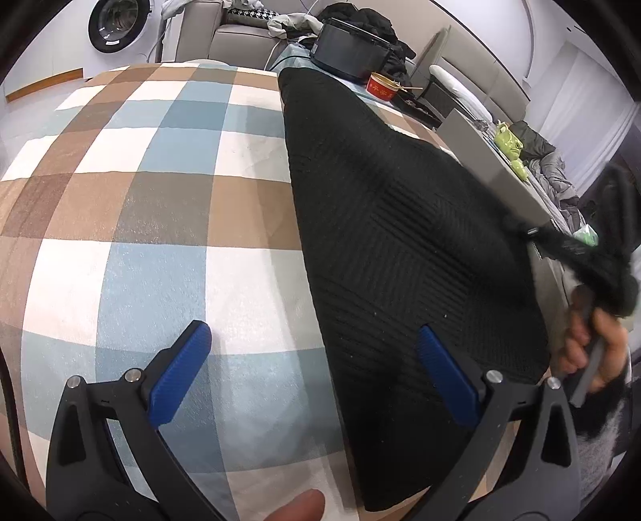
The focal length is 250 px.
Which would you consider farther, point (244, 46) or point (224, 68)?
point (244, 46)

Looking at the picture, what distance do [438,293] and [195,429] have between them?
0.562 ft

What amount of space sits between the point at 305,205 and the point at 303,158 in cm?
4.0

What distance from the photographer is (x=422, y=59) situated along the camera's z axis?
163.2 centimetres

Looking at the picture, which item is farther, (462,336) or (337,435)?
(462,336)

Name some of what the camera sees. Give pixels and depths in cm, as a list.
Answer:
- checked cloth (132,225): 12.1 cm
- black box (349,48): 62.1 cm
- red bowl (385,86): 68.2 cm
- black knit garment (393,225): 16.7 cm
- grey block (489,160): 55.2 cm

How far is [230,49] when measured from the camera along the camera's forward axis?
34.69 inches

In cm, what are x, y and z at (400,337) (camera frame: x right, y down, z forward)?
(4.8, 4.7, 12.8)

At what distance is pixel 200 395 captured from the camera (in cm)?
9.2

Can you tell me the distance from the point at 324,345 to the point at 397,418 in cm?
5.8

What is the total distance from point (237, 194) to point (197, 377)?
0.116 m

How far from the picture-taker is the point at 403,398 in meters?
0.110

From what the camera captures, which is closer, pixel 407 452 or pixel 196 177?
pixel 407 452

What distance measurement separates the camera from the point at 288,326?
0.126 metres

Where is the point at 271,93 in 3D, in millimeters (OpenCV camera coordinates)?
(-54, -199, 261)

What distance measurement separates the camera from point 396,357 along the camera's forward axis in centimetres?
12.1

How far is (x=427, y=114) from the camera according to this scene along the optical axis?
76.4cm

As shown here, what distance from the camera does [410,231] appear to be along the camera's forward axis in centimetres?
17.1
